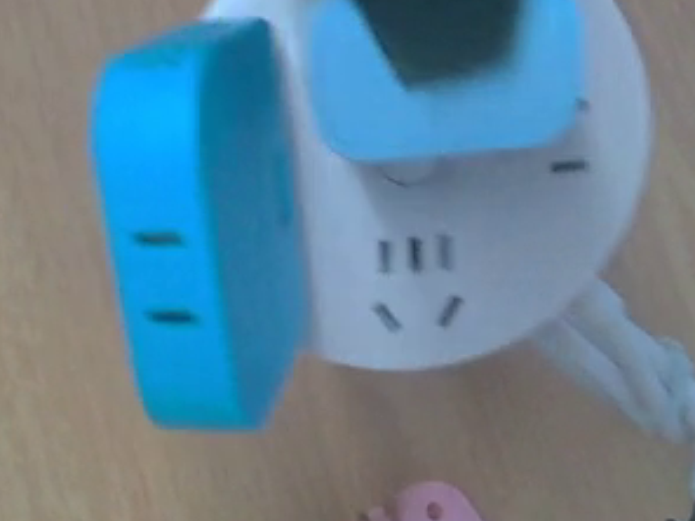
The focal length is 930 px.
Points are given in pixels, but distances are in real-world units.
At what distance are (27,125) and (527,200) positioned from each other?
18.9 centimetres

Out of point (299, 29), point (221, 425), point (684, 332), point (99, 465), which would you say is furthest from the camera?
point (684, 332)

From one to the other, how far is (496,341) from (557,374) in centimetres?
16.5

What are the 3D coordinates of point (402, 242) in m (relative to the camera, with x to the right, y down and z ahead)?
(0.011, -0.004, 0.196)

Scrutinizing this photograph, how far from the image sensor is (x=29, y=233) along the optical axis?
0.295 metres

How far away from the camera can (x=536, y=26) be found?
0.139 metres

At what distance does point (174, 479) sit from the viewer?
0.289 meters

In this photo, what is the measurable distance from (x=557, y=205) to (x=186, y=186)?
3.84 inches

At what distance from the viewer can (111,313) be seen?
298 millimetres

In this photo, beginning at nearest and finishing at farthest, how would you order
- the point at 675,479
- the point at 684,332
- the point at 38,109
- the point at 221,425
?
the point at 221,425 < the point at 38,109 < the point at 675,479 < the point at 684,332

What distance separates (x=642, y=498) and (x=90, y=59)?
0.262 m

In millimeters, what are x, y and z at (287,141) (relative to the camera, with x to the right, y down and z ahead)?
(-12, -23, 179)

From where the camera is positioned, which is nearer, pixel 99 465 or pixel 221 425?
pixel 221 425

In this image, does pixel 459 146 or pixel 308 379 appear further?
pixel 308 379

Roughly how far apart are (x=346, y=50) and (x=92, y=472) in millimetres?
187

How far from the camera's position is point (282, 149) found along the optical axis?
174 mm

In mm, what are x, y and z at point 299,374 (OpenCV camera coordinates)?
(-17, 38, 319)

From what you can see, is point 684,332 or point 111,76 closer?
point 111,76

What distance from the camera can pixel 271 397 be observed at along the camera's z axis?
157 millimetres

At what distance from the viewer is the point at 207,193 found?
0.416 feet

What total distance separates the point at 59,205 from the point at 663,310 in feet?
0.818

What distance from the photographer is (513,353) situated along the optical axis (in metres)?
0.358

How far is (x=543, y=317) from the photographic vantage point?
20.6cm
